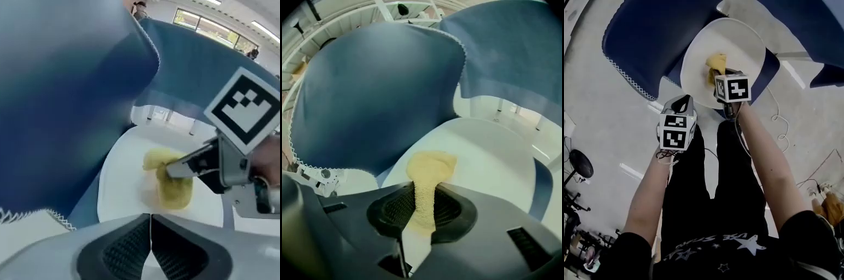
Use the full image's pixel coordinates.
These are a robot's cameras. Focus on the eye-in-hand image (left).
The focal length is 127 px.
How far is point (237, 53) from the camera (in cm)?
30.9
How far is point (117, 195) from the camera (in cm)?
24.2
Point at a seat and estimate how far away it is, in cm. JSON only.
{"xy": [124, 192], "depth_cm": 25.1}
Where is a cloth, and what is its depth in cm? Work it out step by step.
Position in the image: (171, 189)
Edge pixels: (157, 148), (181, 208)
Span in the image = √((181 - 157)² + (208 - 148)²) = 65 px
Real span ≈ 11.8 cm
Distance = focal length × real span / span in the image = 127 × 11.8 / 65 = 23.1 cm
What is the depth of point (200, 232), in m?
0.071
